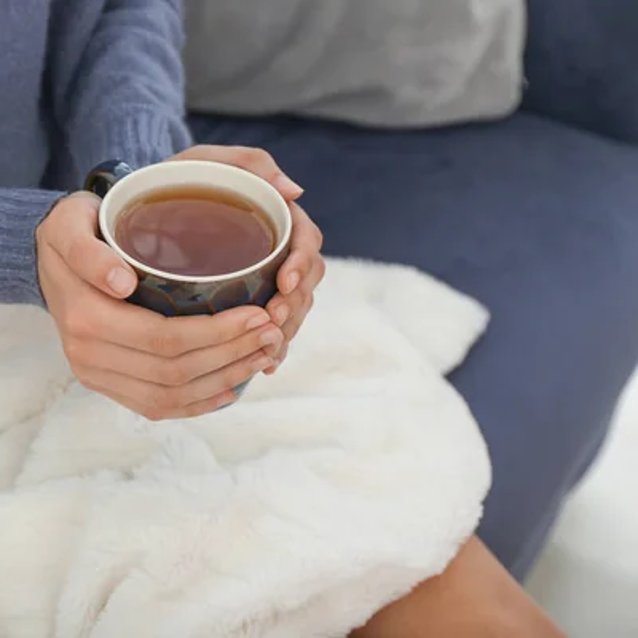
Operator: I'd like the real length of the mug rim, please. Measure in cm. Round it.
Robot: 10 cm
Operator: Is the dark glazed mug at x=187, y=286 small enough across to fit a 6.4 cm opening?
Robot: no
Operator: What distance is the dark glazed mug at x=187, y=286 from the camera at? Measure in cm. Round it.
Robot: 69 cm
